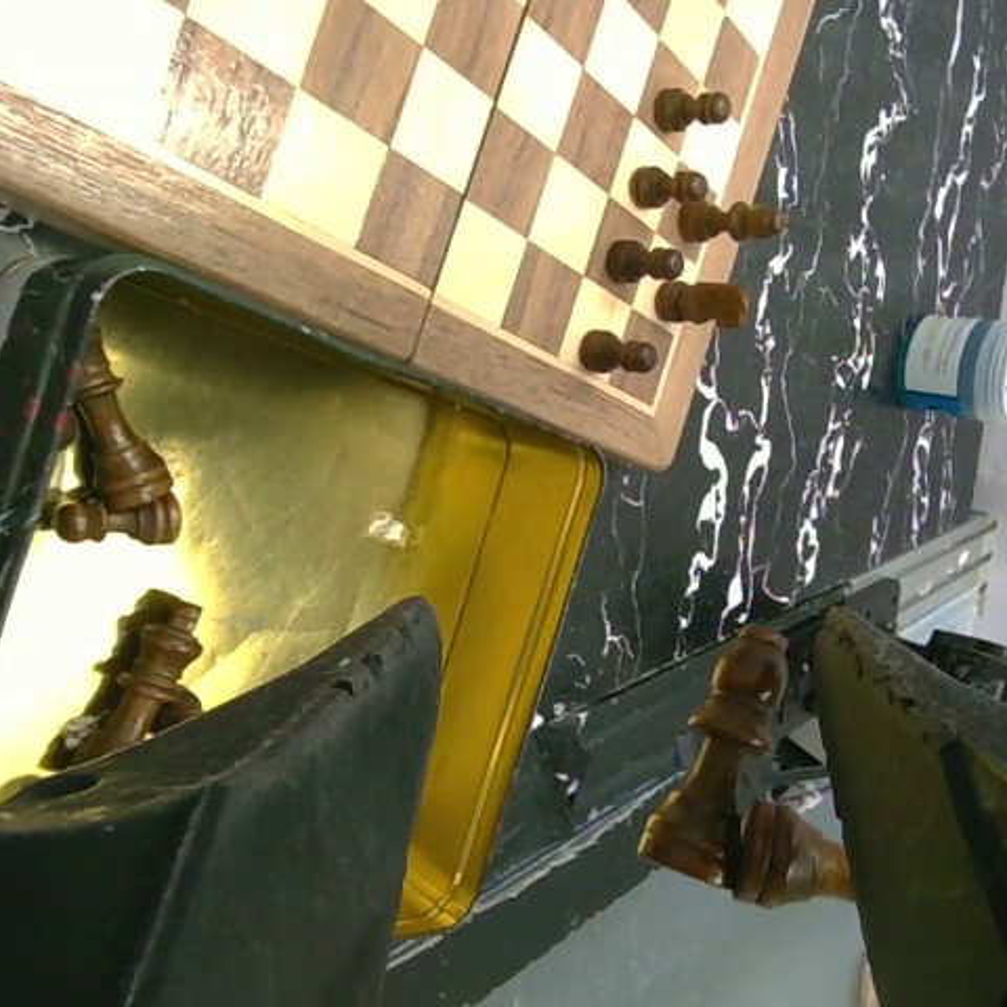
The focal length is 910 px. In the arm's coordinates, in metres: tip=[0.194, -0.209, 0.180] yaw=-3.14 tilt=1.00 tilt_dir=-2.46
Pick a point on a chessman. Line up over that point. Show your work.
Chessman: at (126, 504)
Going straight down, the gripper lands at: (170, 458)
Error right in the image ~ -0.018 m
Error up in the image ~ -0.006 m
Image right, in the arm's axes = (cos(yaw), sin(yaw)) = (cos(-3.14), sin(-3.14)) = (-1.000, -0.002)
Image up, in the arm's axes = (-sin(yaw), cos(yaw)) = (0.002, -1.000)
Move = error right * image right + error up * image up = -0.018 * (-1.000, -0.002) + (-0.006) * (0.002, -1.000) = (0.018, 0.006) m
Target = tip + move = (0.194, -0.209) + (0.018, 0.006) = (0.212, -0.203) m
Length of the move = sqrt(0.018**2 + 0.006**2) = 0.019 m
Already lined up (within 0.02 m)? 0.019 < 0.02, so yes
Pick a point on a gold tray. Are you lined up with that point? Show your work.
Gold tray: at (374, 494)
Going straight down, the gripper lands at: (170, 458)
Error right in the image ~ 0.064 m
Error up in the image ~ -0.024 m
Image right, in the arm's axes = (cos(yaw), sin(yaw)) = (cos(-3.14), sin(-3.14)) = (-1.000, -0.002)
Image up, in the arm's axes = (-sin(yaw), cos(yaw)) = (0.002, -1.000)
Move = error right * image right + error up * image up = 0.064 * (-1.000, -0.002) + (-0.024) * (0.002, -1.000) = (-0.064, 0.024) m
Target = tip + move = (0.194, -0.209) + (-0.064, 0.024) = (0.130, -0.185) m
Length of the move = sqrt((-0.064)**2 + 0.024**2) = 0.068 m
Lined up (within 0.02 m)? 0.068 >= 0.02, so no
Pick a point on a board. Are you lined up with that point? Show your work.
Board: at (368, 156)
Going straight down, the gripper lands at: (170, 458)
Error right in the image ~ 0.056 m
Error up in the image ~ 0.079 m
Image right, in the arm's axes = (cos(yaw), sin(yaw)) = (cos(-3.14), sin(-3.14)) = (-1.000, -0.002)
Image up, in the arm's axes = (-sin(yaw), cos(yaw)) = (0.002, -1.000)
Move = error right * image right + error up * image up = 0.056 * (-1.000, -0.002) + 0.079 * (0.002, -1.000) = (-0.056, -0.079) m
Target = tip + move = (0.194, -0.209) + (-0.056, -0.079) = (0.138, -0.288) m
Length of the move = sqrt((-0.056)**2 + (-0.079)**2) = 0.097 m
Lined up (within 0.02 m)? 0.097 >= 0.02, so no
